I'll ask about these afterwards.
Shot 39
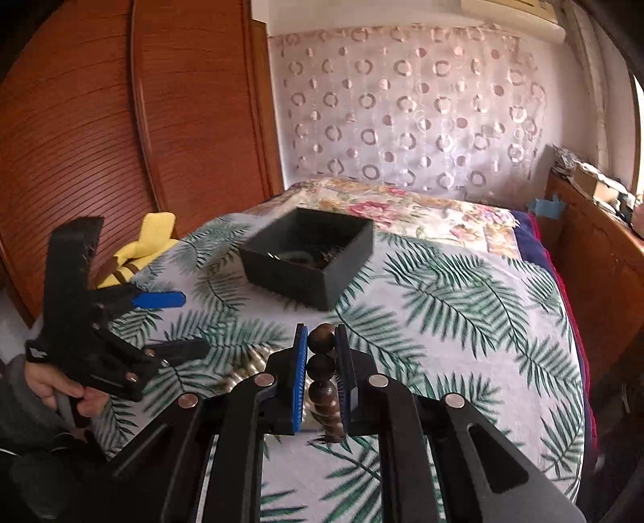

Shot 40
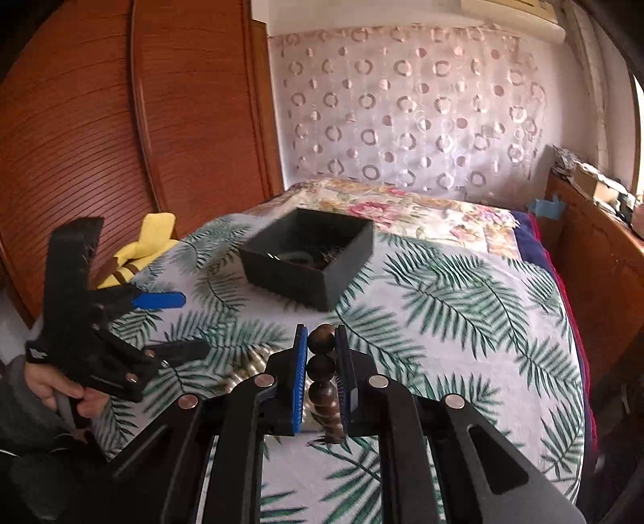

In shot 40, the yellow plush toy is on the left.
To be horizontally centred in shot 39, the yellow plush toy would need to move right.
